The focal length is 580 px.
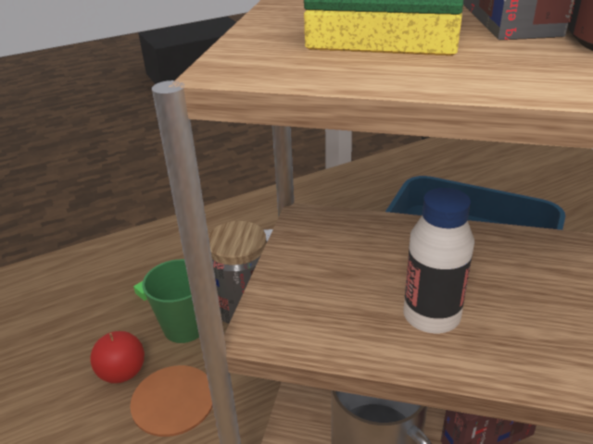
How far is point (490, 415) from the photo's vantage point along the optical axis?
38.7 centimetres

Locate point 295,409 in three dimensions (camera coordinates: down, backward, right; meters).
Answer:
(0.200, -0.619, -0.001)

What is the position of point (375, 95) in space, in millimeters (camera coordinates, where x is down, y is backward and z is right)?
(-61, -282, 38)

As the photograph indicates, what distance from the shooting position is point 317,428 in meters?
0.599

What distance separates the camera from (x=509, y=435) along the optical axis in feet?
1.844

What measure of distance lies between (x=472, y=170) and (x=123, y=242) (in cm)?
61.0

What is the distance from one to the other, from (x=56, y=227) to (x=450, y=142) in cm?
194.4

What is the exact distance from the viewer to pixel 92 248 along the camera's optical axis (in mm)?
894

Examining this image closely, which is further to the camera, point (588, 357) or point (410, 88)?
point (588, 357)

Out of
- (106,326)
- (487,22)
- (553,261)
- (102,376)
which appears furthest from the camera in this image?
(106,326)

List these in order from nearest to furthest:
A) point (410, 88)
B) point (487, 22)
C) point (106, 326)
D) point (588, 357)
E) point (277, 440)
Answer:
point (410, 88)
point (487, 22)
point (588, 357)
point (277, 440)
point (106, 326)

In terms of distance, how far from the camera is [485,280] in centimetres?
47.2

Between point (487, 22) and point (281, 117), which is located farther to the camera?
point (487, 22)

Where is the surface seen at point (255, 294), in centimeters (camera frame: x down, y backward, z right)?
(5.9, -46.9, -3.3)

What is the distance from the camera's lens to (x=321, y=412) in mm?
615

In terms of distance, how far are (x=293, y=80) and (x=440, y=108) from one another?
0.078 m

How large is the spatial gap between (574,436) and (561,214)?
0.348 metres

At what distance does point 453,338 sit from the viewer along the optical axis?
1.387ft

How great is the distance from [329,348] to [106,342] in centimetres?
34.0

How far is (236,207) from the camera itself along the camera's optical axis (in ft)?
3.186

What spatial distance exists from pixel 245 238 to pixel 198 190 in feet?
1.228

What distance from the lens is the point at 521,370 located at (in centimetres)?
39.6

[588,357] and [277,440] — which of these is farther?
[277,440]
